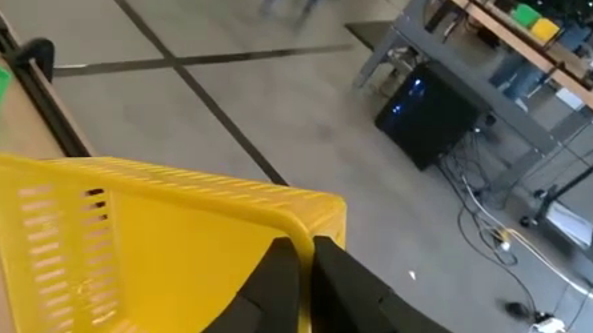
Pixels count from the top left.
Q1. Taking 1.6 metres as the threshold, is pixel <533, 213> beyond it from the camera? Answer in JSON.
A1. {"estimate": true}

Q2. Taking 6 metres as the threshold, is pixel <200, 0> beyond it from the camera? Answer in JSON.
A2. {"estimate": false}

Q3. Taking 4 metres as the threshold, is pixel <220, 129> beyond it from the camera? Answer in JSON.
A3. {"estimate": false}

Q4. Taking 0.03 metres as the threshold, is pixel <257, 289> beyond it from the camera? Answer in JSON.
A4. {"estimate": true}

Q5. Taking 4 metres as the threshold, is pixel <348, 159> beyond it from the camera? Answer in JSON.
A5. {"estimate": false}

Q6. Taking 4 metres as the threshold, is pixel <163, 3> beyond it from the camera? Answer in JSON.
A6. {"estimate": false}

